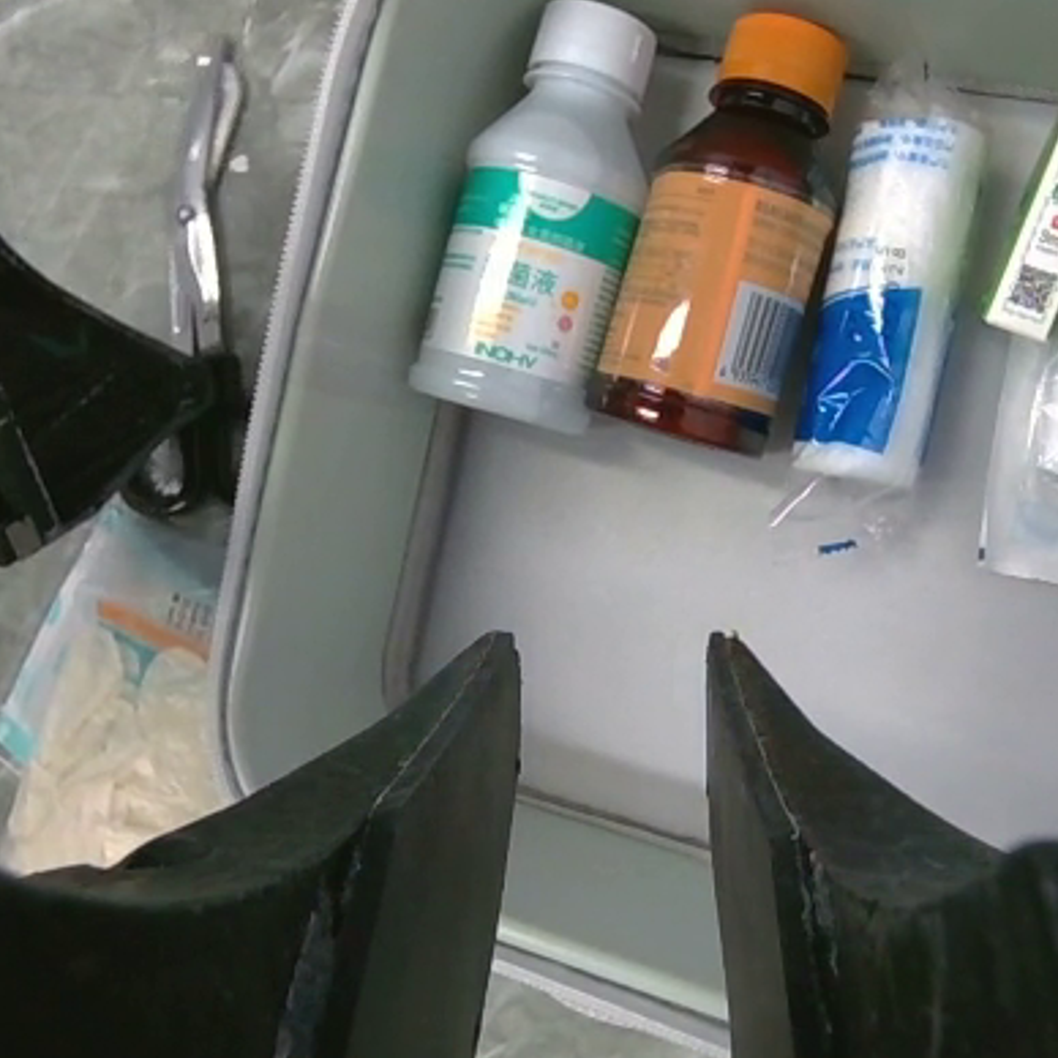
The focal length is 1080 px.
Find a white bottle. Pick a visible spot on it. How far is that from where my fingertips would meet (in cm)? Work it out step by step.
Where the fingertips would meet: pixel (609, 660), depth ≈ 14.9 cm
White bottle: pixel (552, 203), depth ≈ 24.5 cm
Ahead = object depth − fingertip depth = 24.5 − 14.9 = 9.6 cm
Right of the fingertips ≈ -1.7 cm
Down from the fingertips ≈ -9.3 cm
Total distance = √(ahead² + right² + down²) = √(9.6² + (-1.7)² + (-9.3)²) = 13.5 cm
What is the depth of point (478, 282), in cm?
24.8
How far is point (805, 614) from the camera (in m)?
0.273
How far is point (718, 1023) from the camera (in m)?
0.208
